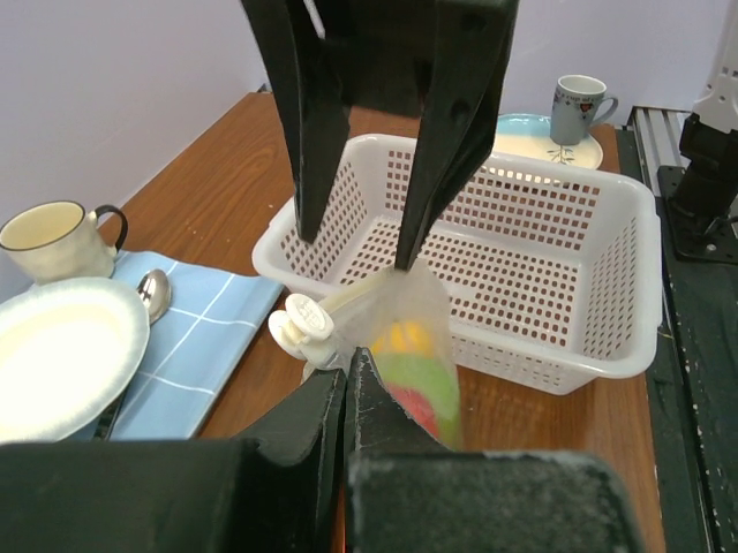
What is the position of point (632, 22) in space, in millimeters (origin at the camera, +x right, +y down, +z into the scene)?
(405, -408, 704)

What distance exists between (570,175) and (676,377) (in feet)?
0.75

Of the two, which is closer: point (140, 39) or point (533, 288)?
point (533, 288)

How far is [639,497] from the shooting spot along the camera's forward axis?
1.168 feet

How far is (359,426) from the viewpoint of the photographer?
0.267ft

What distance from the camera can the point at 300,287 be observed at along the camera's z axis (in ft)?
1.28

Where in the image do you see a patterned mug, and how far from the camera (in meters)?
(577, 106), 0.661 meters

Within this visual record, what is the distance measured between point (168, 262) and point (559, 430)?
0.48m

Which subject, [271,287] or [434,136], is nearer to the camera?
[434,136]

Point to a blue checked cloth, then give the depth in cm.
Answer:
[197, 347], 47.2 cm

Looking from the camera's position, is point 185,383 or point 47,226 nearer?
point 185,383

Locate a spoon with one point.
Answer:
(153, 294)

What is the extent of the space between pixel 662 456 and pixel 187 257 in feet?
1.83

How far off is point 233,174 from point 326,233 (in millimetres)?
279

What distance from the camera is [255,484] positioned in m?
0.04

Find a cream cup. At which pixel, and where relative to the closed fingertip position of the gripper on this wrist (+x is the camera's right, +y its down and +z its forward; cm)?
(46,241), offset (-37.2, -6.9, 36.4)

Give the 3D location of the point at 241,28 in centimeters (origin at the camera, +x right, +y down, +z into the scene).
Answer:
(-26.0, -48.6, 85.9)

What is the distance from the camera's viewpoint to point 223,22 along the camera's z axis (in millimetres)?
804

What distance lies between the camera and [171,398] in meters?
0.43

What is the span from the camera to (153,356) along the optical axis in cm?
46.7

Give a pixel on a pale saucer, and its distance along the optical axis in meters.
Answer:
(525, 129), 0.747 meters

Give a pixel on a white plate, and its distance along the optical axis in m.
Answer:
(58, 358), 0.451 m

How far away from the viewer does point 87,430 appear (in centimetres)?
40.5
